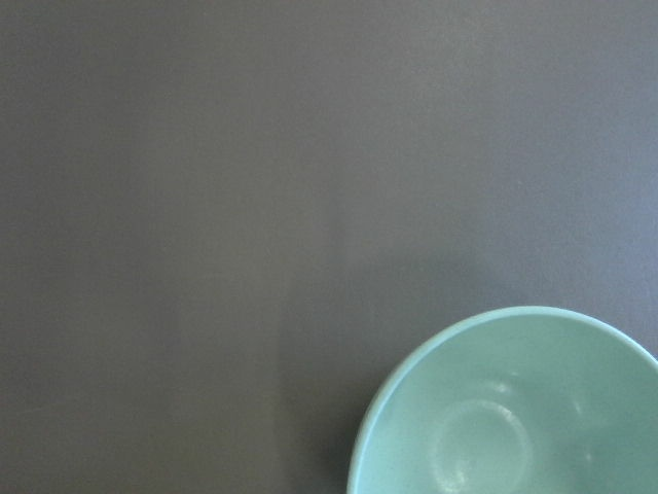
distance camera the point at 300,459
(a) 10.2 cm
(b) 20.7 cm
(b) 20.7 cm
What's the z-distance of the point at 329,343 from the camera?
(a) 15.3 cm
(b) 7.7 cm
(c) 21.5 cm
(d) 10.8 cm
(c) 21.5 cm
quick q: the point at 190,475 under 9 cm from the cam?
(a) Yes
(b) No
(b) No
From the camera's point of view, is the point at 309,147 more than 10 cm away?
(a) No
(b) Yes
(b) Yes
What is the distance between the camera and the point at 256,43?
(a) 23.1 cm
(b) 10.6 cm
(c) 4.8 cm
(a) 23.1 cm
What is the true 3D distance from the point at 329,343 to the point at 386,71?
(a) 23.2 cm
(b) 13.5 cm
(b) 13.5 cm
